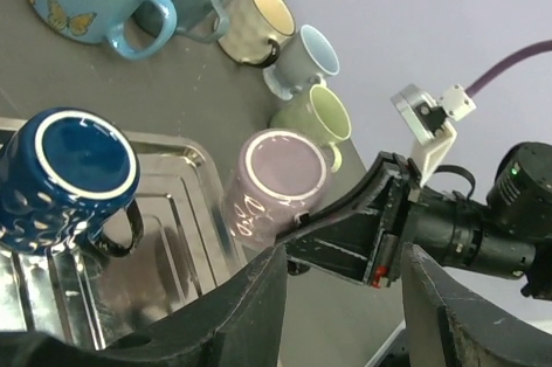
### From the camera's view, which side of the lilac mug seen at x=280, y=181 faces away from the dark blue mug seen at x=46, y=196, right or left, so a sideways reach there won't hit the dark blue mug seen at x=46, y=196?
Right

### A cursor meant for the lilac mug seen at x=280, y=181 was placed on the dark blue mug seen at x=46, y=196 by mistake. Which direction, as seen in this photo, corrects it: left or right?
Right

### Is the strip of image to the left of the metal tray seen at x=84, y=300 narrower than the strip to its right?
Yes

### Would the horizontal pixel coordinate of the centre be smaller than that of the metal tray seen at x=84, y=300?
No

